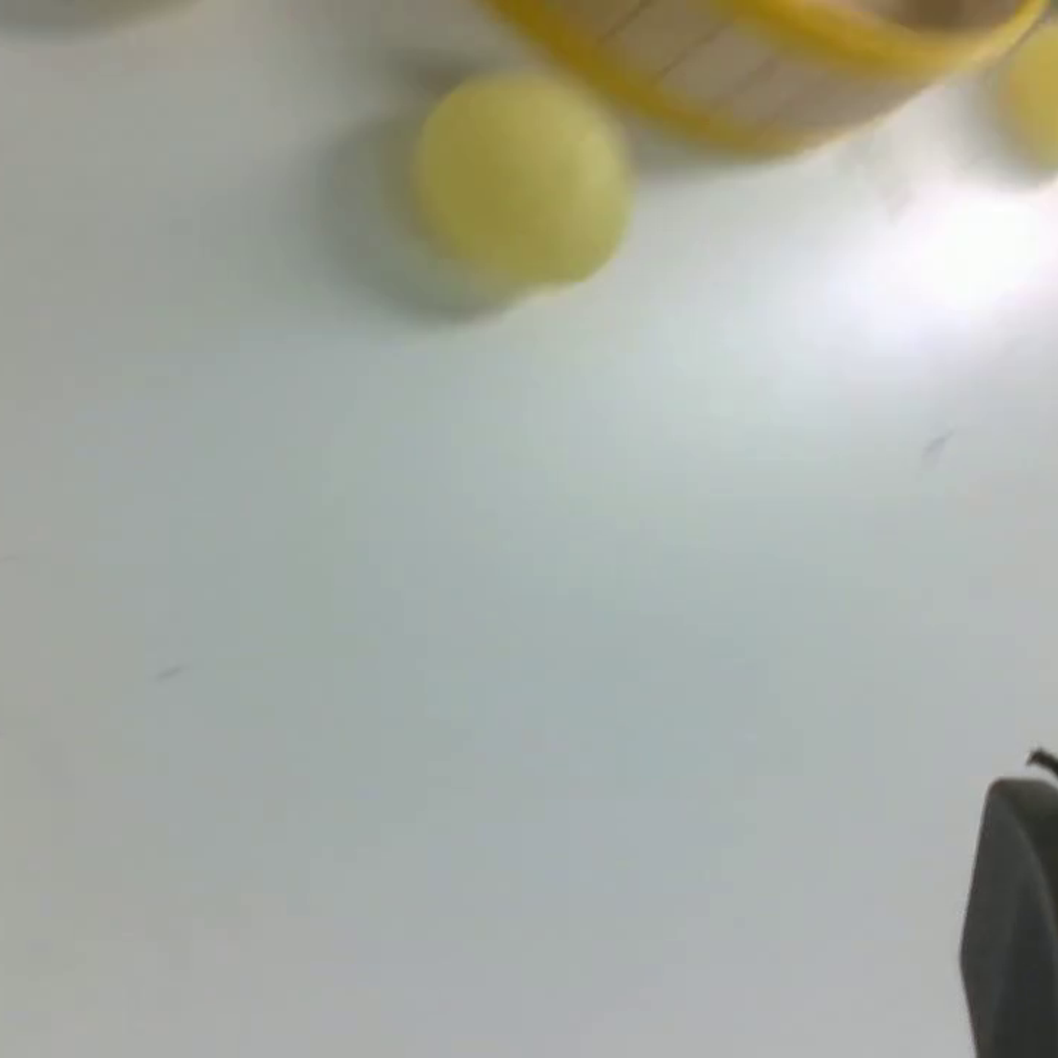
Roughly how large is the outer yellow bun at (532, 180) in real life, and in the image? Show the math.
Real size: about 5.4 cm
Edge pixels: (415, 180), (632, 180)
Size in pixels = 632 - 415 = 217 px
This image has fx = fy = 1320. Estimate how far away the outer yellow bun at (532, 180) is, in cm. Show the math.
Depth = focal length * real size / size in pixels = 1320 * 5.4 / 217 = 32.8 cm
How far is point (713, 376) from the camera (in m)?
0.38
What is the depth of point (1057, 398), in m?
0.47
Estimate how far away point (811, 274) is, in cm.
41.3
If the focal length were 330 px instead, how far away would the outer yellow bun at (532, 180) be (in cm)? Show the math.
Depth = focal length * real size / size in pixels = 330 * 5.4 / 217 = 8.2 cm
